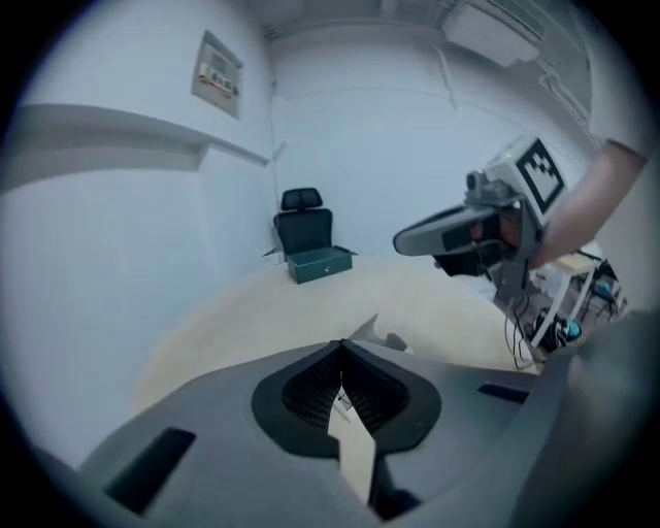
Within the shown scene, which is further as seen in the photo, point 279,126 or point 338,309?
point 279,126

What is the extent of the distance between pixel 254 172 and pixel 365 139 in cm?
97.0

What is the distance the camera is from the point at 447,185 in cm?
120.4

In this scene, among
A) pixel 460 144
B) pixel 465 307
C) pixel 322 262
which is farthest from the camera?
pixel 460 144

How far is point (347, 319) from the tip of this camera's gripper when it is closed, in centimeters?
27.6

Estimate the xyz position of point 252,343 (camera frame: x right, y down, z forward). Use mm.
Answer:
(-181, 175, 298)

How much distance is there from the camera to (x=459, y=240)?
11.1 centimetres

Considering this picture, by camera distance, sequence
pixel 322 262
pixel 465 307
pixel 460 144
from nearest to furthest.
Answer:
pixel 465 307 < pixel 322 262 < pixel 460 144

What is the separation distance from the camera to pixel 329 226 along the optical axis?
54.14 inches

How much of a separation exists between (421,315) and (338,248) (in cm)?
46.5

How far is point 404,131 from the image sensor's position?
1071 millimetres

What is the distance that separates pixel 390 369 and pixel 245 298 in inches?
21.10

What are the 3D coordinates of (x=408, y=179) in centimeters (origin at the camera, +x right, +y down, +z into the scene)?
(66.3, -75.6, 123.0)

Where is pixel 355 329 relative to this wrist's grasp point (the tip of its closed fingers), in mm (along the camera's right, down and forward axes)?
(38, 94, 226)

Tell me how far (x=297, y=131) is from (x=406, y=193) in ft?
3.706

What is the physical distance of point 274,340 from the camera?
0.310 metres

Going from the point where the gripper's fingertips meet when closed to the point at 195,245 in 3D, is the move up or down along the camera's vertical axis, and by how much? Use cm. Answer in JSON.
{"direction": "up", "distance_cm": 15.1}

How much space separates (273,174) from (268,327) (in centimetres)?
138.3

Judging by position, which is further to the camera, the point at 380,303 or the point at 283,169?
the point at 283,169

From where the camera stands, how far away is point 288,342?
0.305 metres

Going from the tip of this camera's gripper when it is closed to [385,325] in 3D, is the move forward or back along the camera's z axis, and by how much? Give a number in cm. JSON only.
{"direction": "forward", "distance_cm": 23.0}

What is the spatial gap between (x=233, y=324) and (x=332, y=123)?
159.0cm

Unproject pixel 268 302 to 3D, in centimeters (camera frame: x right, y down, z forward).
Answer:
(-20.5, 12.0, 45.6)

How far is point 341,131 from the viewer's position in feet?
3.660

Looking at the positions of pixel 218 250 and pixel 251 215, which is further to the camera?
pixel 251 215

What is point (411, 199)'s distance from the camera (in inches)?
50.81

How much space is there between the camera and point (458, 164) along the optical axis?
3.661ft
